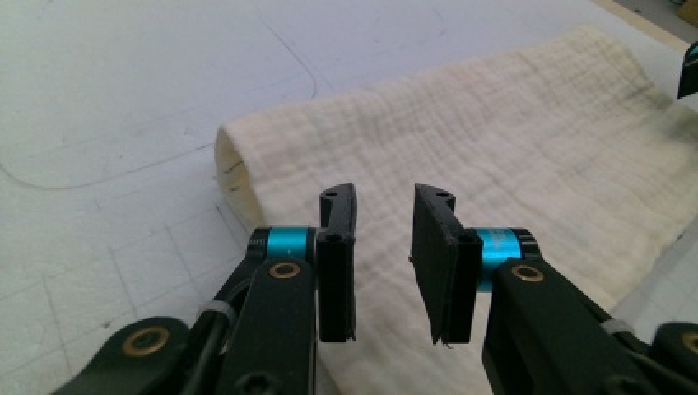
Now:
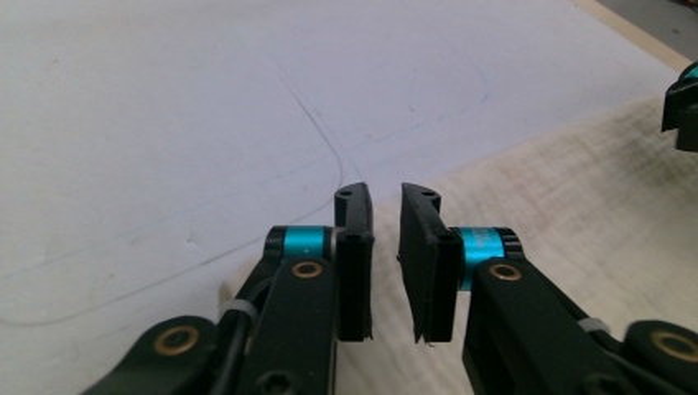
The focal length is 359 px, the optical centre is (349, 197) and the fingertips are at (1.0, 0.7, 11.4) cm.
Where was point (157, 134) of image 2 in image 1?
[150, 56]
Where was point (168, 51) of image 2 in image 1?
out of view
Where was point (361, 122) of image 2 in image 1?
[331, 49]
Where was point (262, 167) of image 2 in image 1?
[245, 81]
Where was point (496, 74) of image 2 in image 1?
[453, 15]
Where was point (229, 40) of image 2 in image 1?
out of view
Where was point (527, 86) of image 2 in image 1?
[481, 24]
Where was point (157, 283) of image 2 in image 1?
[160, 162]
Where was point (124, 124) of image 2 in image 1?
[120, 49]
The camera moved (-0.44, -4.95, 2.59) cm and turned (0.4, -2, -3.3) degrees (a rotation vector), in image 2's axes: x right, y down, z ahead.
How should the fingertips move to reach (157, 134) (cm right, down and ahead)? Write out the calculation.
Match in image 1: (150, 56)
Lens distortion: small
Without the rotation = (150, 56) rotated by (-0.4, 2, 3.3) degrees = (175, 51)
Disparity in y = 51 - 134 = -83 px
Pixels from centre = 51 - 197 = -146 px
Depth = (focal length * move down - pixels from centre * move ahead) / disparity = (359 * (-4.95) - (-146) * 2.59) / (-83) = (-1777.05 - (-378.14)) / (-83) = -1398.91 / (-83) = 16.9 cm
Right of the camera = (x - centre x) * depth / focal length = (157 - 349) * 16.9 / 359 = -9.0 cm
Down from the camera = (y - centre y) * depth / focal length = (134 - 197) * 16.9 / 359 = -3.0 cm
Offset = (right, down, depth) - fingertips = (-9.0, -3.0, 16.9) - (1.0, 0.7, 11.4) = (-10.0, -3.7, 5.5) cm
Between the fingers? no
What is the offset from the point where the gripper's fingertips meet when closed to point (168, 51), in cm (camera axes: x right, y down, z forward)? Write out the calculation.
Match in image 1: out of view, so can't triangulate
Depth ≈ 20.0 cm
Right of the camera = (x - centre x) * depth / focal length = (168 - 349) * 20.0 / 359 = -10.1 cm
Down from the camera = (y - centre y) * depth / focal length = (51 - 197) * 20.0 / 359 = -8.1 cm
Offset = (right, down, depth) - fingertips = (-10.1, -8.1, 20.0) - (1.0, 0.7, 11.4) = (-11.1, -8.8, 8.6) cm
Between the fingers? no
